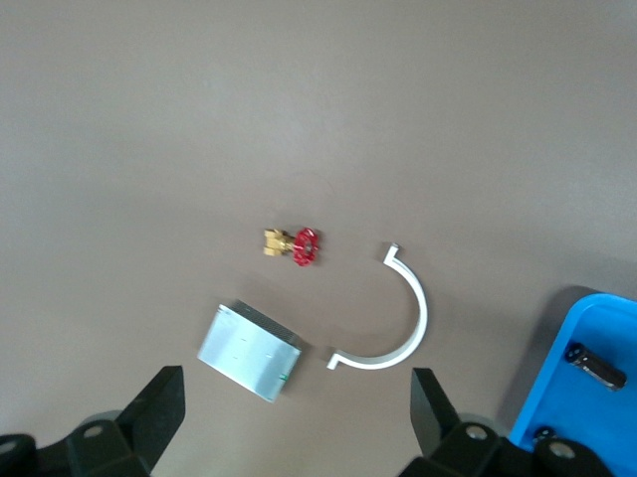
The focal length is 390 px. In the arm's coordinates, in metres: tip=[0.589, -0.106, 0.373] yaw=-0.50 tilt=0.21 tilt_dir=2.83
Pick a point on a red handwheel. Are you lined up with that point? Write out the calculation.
Red handwheel: at (306, 242)
Going straight down, the gripper lands at: (371, 252)
Gap right in the picture ≈ -0.082 m
Gap up in the picture ≈ 0.018 m
Picture right, in the arm's axes = (cos(yaw), sin(yaw)) = (cos(-0.50), sin(-0.50)) = (0.878, -0.479)
Picture up, in the arm's axes = (-sin(yaw), cos(yaw)) = (0.479, 0.878)
Move = gap right × picture right + gap up × picture up = -0.082 × (0.878, -0.479) + 0.018 × (0.479, 0.878) = (-0.063, 0.055) m
New position = tip + move = (0.589, -0.106) + (-0.063, 0.055) = (0.526, -0.051) m
Distance to move = √((-0.063)² + 0.055²) = 0.084 m
Lined up (within 0.02 m)? 0.084 ≥ 0.02, so no
